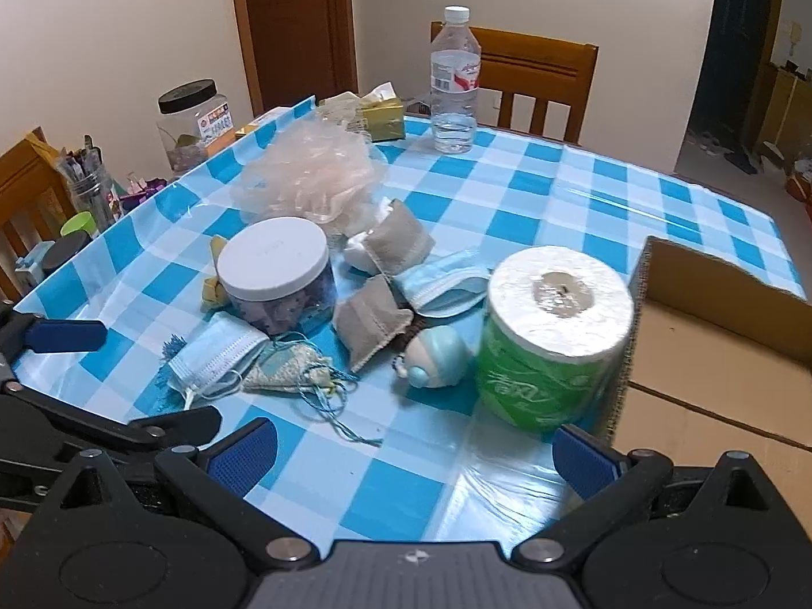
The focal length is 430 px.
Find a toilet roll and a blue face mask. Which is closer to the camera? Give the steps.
Toilet roll: pixel (560, 311), depth ≈ 25.6 cm
Blue face mask: pixel (442, 288), depth ≈ 36.6 cm
Compare the depths: 25.6 < 36.6
Answer: toilet roll
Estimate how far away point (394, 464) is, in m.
0.30
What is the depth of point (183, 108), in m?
0.49
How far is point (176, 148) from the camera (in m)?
0.55
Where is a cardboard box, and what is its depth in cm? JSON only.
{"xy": [726, 363], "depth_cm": 32.7}
